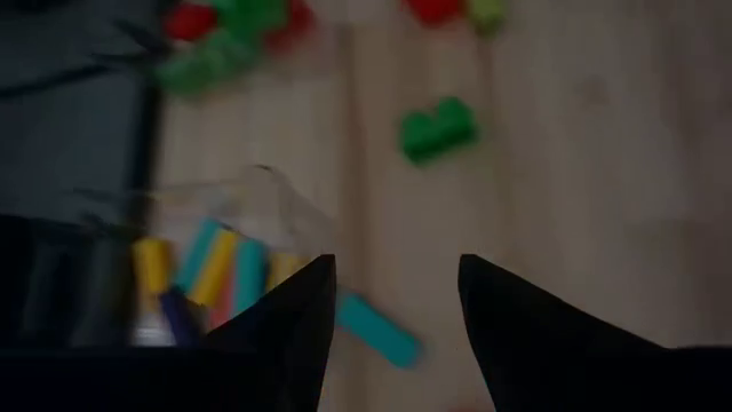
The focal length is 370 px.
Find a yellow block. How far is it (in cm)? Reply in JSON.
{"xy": [204, 295], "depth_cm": 35.7}
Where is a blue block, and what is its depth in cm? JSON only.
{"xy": [359, 319], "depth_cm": 30.8}
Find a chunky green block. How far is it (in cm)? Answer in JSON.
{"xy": [443, 131], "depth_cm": 30.6}
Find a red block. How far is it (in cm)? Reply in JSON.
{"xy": [191, 18], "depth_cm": 42.1}
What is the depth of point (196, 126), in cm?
43.7
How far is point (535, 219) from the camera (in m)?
0.295
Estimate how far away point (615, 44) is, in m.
0.305
